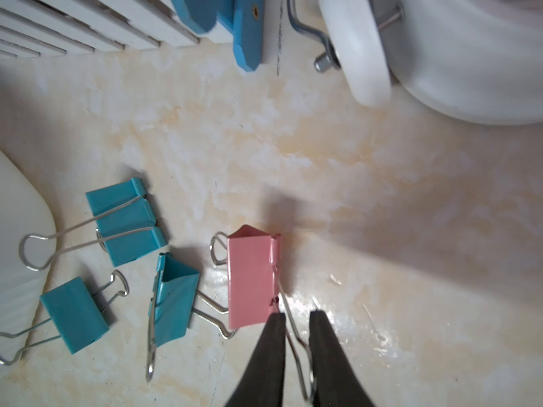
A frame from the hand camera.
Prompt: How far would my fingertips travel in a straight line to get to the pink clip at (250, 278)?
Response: 3.8 centimeters

